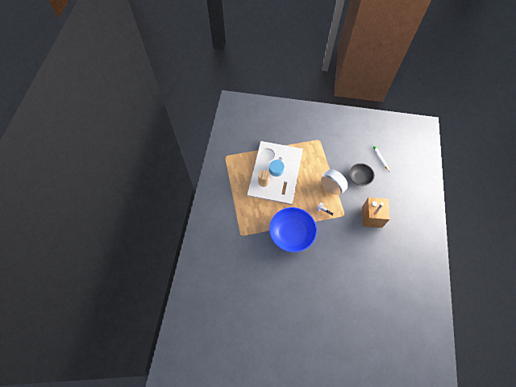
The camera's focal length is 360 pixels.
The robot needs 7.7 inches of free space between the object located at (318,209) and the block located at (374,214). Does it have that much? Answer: No.
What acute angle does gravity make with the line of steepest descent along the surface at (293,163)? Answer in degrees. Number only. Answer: 90
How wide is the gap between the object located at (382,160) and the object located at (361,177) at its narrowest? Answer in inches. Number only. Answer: 2.2
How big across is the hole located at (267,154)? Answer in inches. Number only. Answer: 2.1
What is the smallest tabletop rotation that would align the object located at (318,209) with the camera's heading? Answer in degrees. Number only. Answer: 58
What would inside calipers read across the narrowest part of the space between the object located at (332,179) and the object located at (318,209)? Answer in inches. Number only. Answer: 2.1
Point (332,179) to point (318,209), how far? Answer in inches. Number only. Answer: 4.0
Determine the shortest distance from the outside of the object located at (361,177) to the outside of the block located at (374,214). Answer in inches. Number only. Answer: 2.6
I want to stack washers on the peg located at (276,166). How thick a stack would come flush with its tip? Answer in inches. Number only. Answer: 1.1
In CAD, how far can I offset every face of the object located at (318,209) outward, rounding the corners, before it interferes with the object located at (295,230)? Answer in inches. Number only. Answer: 1.6
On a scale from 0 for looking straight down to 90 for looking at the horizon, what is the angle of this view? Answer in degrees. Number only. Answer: 26
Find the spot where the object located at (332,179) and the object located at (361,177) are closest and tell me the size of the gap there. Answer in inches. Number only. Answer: 1.5
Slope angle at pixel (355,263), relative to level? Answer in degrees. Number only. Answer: 0
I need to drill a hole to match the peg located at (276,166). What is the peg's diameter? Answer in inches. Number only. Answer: 1.9
